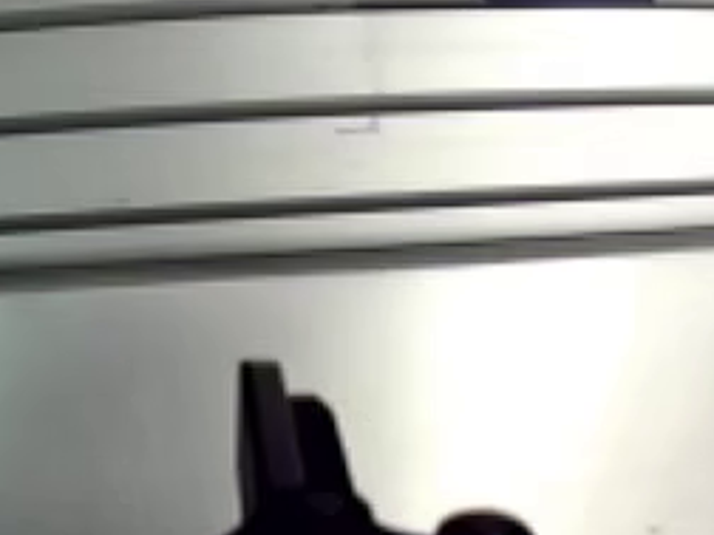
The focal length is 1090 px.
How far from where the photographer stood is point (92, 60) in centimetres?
47.8

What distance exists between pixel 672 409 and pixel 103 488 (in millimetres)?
327

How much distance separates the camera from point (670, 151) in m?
0.552

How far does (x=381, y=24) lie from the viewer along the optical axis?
1.627ft

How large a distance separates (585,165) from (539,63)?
0.061m

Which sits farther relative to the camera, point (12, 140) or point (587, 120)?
point (587, 120)

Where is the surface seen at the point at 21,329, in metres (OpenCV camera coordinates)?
(-0.164, 0.031, 0.514)

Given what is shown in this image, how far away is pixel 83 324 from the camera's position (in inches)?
20.50

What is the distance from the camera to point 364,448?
0.587 metres

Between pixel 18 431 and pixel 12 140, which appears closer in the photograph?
pixel 12 140

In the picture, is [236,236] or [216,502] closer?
[236,236]

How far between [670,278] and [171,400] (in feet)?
0.900

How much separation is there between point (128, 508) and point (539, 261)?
25.6 cm

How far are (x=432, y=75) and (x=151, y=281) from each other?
0.549 feet

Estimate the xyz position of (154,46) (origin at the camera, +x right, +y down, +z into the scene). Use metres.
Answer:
(-0.090, -0.100, 0.480)

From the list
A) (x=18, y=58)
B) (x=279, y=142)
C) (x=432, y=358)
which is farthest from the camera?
(x=432, y=358)

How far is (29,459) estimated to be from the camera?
550mm

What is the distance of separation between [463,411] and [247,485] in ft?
1.490

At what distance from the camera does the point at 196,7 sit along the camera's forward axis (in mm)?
481

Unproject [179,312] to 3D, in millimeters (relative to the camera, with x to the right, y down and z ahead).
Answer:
(-87, 22, 530)

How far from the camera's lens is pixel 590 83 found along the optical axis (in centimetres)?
52.7

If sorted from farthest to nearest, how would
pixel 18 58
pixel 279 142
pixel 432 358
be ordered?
pixel 432 358 > pixel 279 142 > pixel 18 58

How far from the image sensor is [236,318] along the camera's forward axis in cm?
53.9
